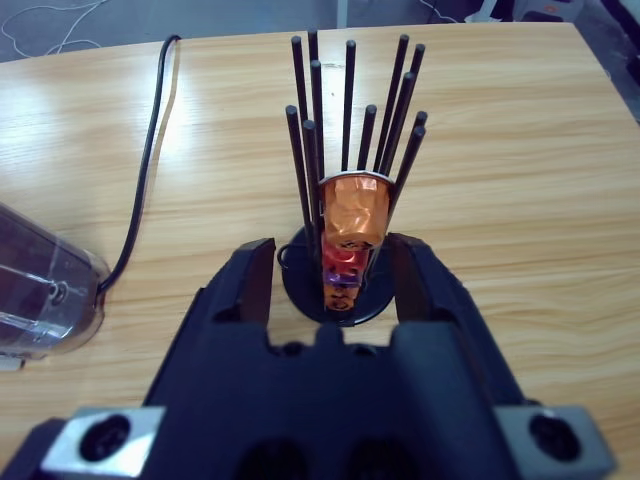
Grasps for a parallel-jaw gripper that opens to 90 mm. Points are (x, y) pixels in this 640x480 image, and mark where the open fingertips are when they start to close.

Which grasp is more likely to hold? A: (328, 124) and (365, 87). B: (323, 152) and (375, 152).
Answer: A

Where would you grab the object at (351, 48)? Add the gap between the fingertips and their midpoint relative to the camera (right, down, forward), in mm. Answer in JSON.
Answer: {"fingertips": [[323, 105], [371, 105]], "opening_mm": 26, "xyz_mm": [11, -82, 164]}

